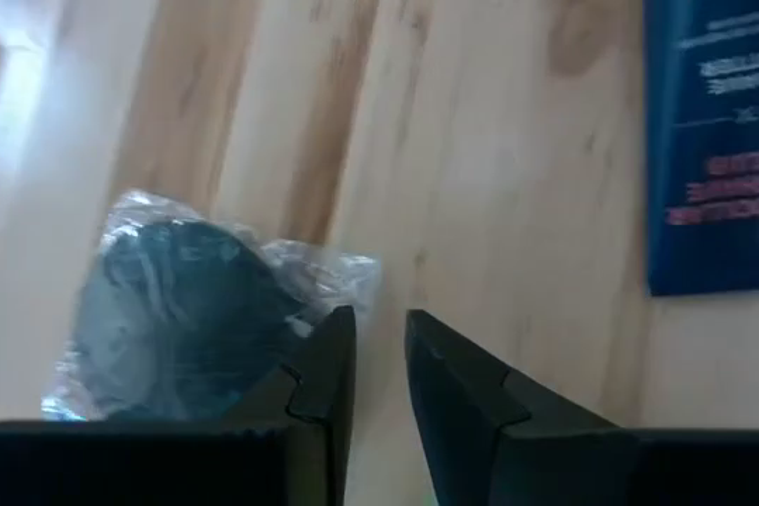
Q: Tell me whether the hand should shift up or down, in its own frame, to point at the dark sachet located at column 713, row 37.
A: up
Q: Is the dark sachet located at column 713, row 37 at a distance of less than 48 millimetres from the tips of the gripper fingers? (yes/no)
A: no
